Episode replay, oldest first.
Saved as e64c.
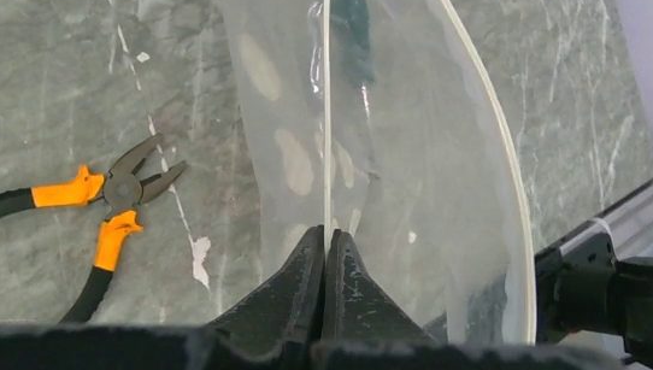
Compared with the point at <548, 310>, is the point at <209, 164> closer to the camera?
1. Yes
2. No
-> 1
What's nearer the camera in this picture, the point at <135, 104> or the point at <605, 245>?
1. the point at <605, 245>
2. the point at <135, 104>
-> 2
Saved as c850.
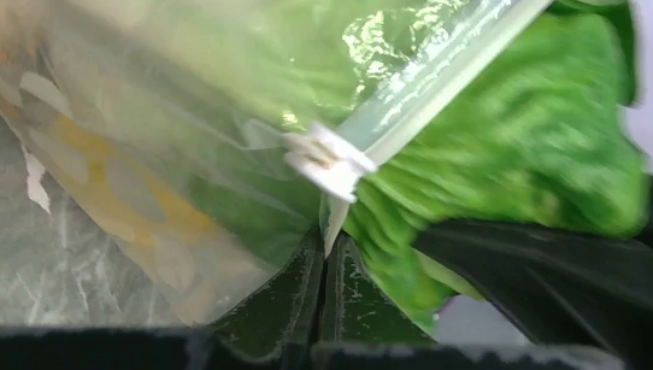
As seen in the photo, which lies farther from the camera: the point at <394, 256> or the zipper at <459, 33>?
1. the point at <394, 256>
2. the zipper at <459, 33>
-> 1
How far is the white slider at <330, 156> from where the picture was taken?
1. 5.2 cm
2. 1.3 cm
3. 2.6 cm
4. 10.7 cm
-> 4
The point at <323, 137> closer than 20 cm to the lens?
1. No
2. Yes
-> 2
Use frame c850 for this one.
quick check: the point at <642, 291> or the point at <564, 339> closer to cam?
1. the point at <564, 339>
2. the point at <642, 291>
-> 2
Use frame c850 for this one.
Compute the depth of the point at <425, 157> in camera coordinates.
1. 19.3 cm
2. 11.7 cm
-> 2
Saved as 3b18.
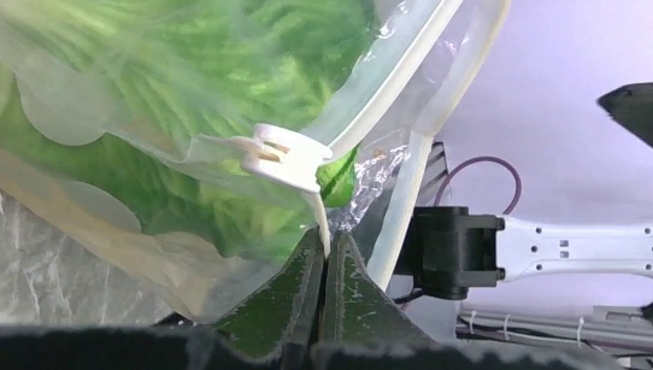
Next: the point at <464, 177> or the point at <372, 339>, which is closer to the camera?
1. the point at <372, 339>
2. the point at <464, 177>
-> 1
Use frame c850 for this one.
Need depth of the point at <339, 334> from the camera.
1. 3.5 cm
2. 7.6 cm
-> 2
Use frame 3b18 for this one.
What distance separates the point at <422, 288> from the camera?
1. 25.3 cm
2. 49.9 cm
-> 2
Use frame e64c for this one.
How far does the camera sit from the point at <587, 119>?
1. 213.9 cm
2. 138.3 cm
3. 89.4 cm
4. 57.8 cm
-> 4
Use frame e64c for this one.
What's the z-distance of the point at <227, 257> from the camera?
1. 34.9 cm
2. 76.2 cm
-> 1
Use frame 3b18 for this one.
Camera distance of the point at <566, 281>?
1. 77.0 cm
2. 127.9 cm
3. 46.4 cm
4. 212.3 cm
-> 1
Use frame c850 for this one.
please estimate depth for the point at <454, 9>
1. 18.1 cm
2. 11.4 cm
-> 2
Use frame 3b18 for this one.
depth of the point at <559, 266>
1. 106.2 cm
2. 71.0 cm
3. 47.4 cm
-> 3
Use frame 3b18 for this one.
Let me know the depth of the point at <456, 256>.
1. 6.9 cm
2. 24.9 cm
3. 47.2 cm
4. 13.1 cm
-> 3
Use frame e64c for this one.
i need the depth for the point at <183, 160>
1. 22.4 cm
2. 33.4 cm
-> 2
